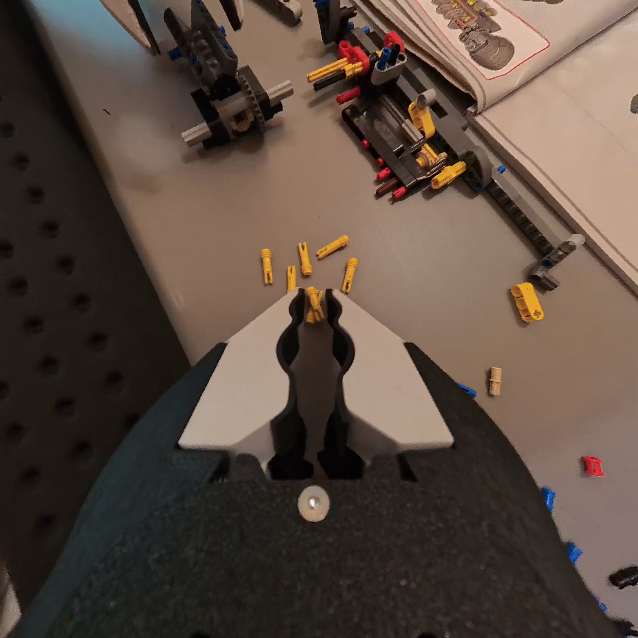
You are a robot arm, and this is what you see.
> Please tell me the depth of the spot at (622, 44) as seen from the camera. Give it in centimetres. Digits only.
19.7
> Work out how far the spot at (621, 128) is from the spot at (49, 115). Give it in centimetres. Digits only.
36.4
> Tell me the distance between the camera and the spot at (161, 24). Give it in centimetres. Digits only.
18.6
> what depth is the spot at (474, 111) at
Give it in centimetres. Digits only.
17.9
> Judging from the image, how far is the spot at (161, 24) from the spot at (474, 111), in centimetres? Digits only.
22.3
> From where this photo was taken, how far away is the spot at (49, 115), in centimetres? Digits only.
15.2
> Checking: how far is the spot at (616, 321) from my camera right now, in centimetres? Digits only.
16.5
